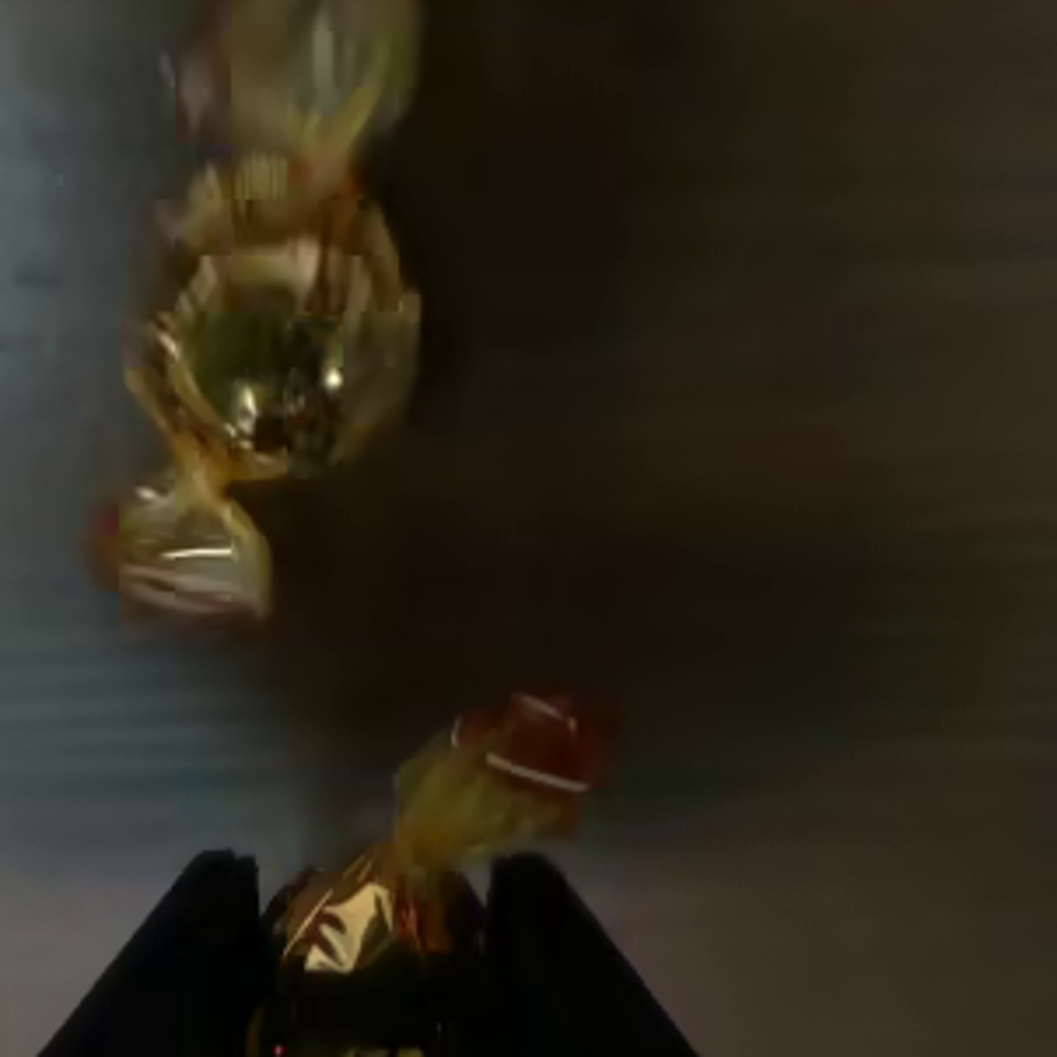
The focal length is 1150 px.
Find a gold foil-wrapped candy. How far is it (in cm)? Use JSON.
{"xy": [271, 372], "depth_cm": 9.5}
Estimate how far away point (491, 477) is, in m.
0.111
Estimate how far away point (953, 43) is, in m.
0.101
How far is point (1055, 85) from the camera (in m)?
0.102
